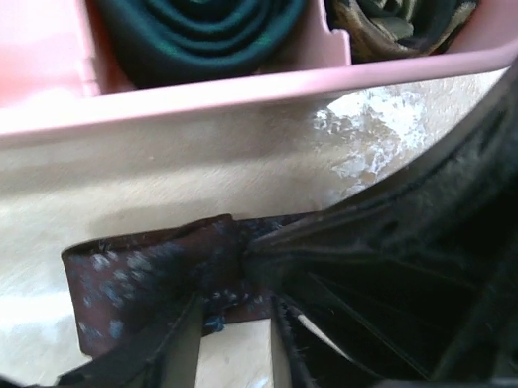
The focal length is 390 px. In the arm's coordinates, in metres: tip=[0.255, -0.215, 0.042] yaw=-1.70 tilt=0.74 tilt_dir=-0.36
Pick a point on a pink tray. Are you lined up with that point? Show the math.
Pink tray: pixel (24, 66)
Spot straight below the gripper: (232, 300)
Offset right in the image ≈ -0.076 m
Offset up in the image ≈ 0.089 m
Image right, in the arm's axes = (cos(yaw), sin(yaw)) = (cos(-1.70), sin(-1.70)) = (-0.129, -0.992)
Image up, in the arm's axes = (-sin(yaw), cos(yaw)) = (0.992, -0.129)
Move = offset right × image right + offset up × image up = -0.076 × (-0.129, -0.992) + 0.089 × (0.992, -0.129) = (0.098, 0.064) m
Target = tip + move = (0.255, -0.215) + (0.098, 0.064) = (0.353, -0.151) m
Distance to move = √(0.098² + 0.064²) = 0.117 m
Lined up (within 0.02 m)? 0.117 ≥ 0.02, so no
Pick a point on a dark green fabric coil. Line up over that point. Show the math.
Dark green fabric coil: pixel (167, 42)
Spot straight below the gripper: (232, 300)
Offset right in the image ≈ -0.023 m
Offset up in the image ≈ 0.077 m
Image right, in the arm's axes = (cos(yaw), sin(yaw)) = (cos(-1.70), sin(-1.70)) = (-0.129, -0.992)
Image up, in the arm's axes = (-sin(yaw), cos(yaw)) = (0.992, -0.129)
Move = offset right × image right + offset up × image up = -0.023 × (-0.129, -0.992) + 0.077 × (0.992, -0.129) = (0.079, 0.013) m
Target = tip + move = (0.255, -0.215) + (0.079, 0.013) = (0.334, -0.202) m
Distance to move = √(0.079² + 0.013²) = 0.080 m
Lined up already (within 0.02 m)? 0.080 ≥ 0.02, so no
